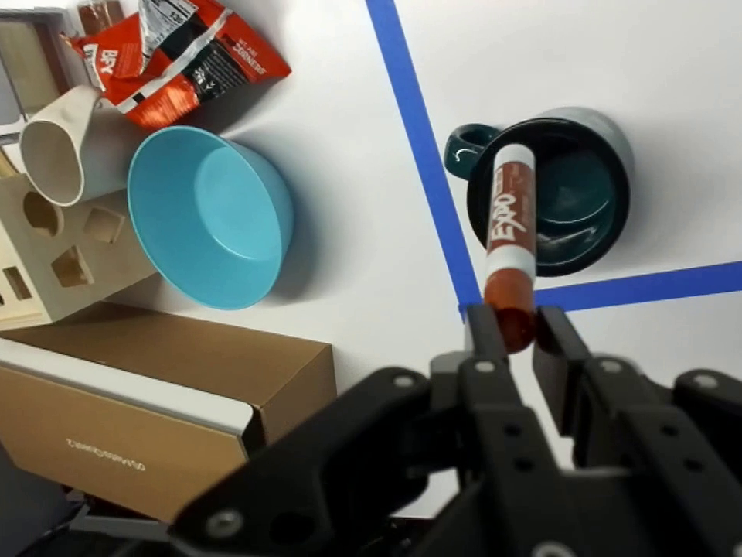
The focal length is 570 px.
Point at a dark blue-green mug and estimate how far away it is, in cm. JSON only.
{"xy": [592, 188], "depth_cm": 41.5}
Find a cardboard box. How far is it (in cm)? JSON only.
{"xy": [142, 457], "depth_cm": 57.7}
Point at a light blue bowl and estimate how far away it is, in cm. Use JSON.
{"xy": [207, 192], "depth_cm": 58.6}
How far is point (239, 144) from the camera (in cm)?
50.1
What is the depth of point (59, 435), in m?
0.63
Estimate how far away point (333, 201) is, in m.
0.53
